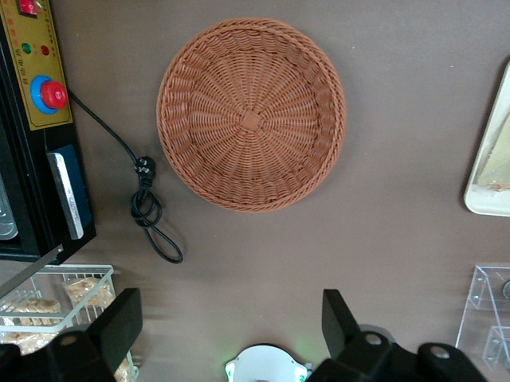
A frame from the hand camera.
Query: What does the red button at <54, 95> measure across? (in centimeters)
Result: 3.6 cm
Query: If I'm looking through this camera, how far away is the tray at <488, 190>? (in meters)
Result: 0.521 m
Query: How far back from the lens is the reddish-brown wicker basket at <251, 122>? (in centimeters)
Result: 51.1 cm
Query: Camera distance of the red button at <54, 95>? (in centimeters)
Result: 46.8 cm
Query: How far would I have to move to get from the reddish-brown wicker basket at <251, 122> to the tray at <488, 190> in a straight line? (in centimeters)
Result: 41.7 cm
